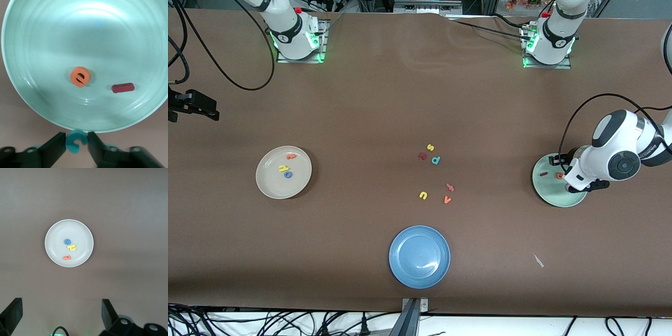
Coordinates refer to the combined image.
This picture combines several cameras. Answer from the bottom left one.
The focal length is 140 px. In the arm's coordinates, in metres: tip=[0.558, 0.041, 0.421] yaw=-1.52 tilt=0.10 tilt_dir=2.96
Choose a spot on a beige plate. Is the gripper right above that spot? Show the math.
Beige plate: at (52, 252)
Going straight down, the gripper lands at: (70, 245)
Gap right in the image ≈ -0.079 m
Gap up in the image ≈ -0.029 m
Image right, in the arm's axes = (cos(yaw), sin(yaw)) = (cos(-1.52), sin(-1.52)) = (0.051, -0.999)
Image up, in the arm's axes = (-sin(yaw), cos(yaw)) = (0.999, 0.051)
Move = gap right × image right + gap up × image up = -0.079 × (0.051, -0.999) + (-0.029) × (0.999, 0.051) = (-0.033, 0.077) m
New position = tip + move = (0.558, 0.041) + (-0.033, 0.077) = (0.525, 0.118) m
Length of the move = √((-0.033)² + 0.077²) = 0.084 m
Lined up (within 0.02 m)? 0.084 ≥ 0.02, so no
